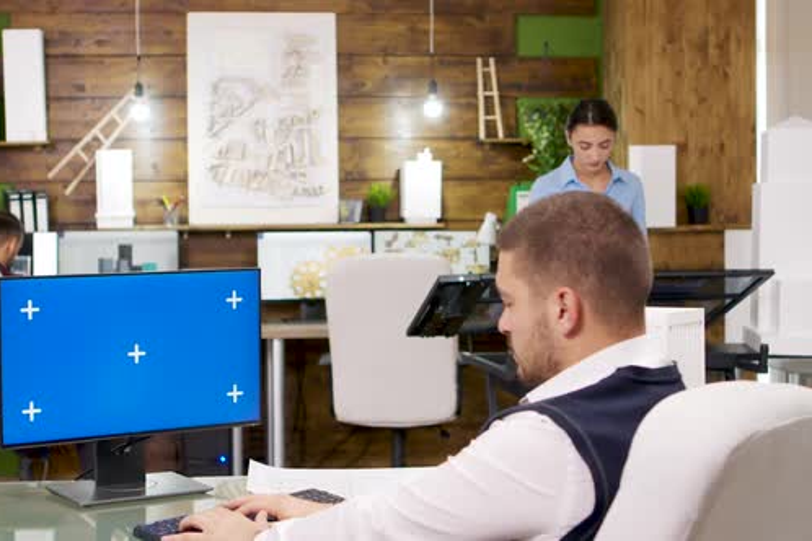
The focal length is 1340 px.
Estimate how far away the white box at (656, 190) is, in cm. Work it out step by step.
Opposite edges: (652, 144), (652, 228)
Real span ~ 34.9 cm
Apparent span = 228 - 144 = 84 px
Depth = focal length * real span / apparent span = 1340 * 34.9 / 84 = 556.7 cm
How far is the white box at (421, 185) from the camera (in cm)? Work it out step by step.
Opposite edges: (426, 147), (426, 225)
Real span ~ 35.7 cm
Apparent span = 225 - 147 = 78 px
Depth = focal length * real span / apparent span = 1340 * 35.7 / 78 = 613.3 cm
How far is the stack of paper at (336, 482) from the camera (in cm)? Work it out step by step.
Opposite edges: (248, 463), (424, 470)
Real span ~ 30.7 cm
Apparent span = sqrt((424 - 248)**2 + (470 - 463)**2) = 176 px
Depth = focal length * real span / apparent span = 1340 * 30.7 / 176 = 233.7 cm
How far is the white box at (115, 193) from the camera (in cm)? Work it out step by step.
Opposite edges: (115, 148), (115, 228)
Real span ~ 36.2 cm
Apparent span = 228 - 148 = 80 px
Depth = focal length * real span / apparent span = 1340 * 36.2 / 80 = 606.4 cm
